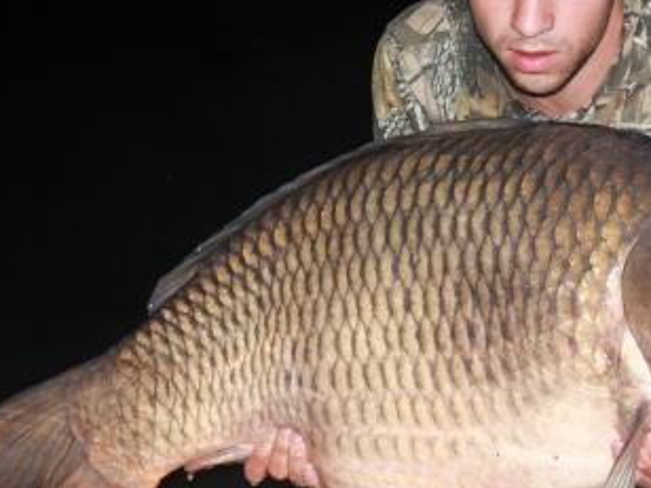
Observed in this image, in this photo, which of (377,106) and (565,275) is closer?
(565,275)

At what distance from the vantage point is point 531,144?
233 cm

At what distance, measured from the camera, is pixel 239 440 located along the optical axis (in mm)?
2545

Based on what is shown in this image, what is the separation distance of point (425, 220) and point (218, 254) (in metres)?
0.41

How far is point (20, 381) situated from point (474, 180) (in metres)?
1.86

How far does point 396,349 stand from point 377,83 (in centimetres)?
111

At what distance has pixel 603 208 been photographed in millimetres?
2233

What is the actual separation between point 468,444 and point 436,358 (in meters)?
0.15

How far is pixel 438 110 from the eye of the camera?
10.5 ft

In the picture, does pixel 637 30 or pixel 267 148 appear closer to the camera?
pixel 637 30

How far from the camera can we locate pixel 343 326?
237 centimetres

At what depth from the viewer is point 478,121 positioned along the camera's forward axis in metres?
2.45

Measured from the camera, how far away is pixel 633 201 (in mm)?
2227

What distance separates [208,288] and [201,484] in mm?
978

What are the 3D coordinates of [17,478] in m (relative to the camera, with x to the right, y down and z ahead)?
(-0.54, 0.41, 2.68)

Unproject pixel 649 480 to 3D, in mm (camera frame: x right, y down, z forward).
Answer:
(556, 407, 2516)

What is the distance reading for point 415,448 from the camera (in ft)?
7.73

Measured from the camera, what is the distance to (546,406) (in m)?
2.25

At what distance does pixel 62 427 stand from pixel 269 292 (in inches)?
19.2

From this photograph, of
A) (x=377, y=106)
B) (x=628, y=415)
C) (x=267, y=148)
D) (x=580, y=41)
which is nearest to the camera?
(x=628, y=415)

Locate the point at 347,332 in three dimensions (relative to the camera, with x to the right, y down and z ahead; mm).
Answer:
(35, 141, 2365)

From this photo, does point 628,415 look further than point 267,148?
No

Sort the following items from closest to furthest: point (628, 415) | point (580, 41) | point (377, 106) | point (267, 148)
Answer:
1. point (628, 415)
2. point (580, 41)
3. point (377, 106)
4. point (267, 148)
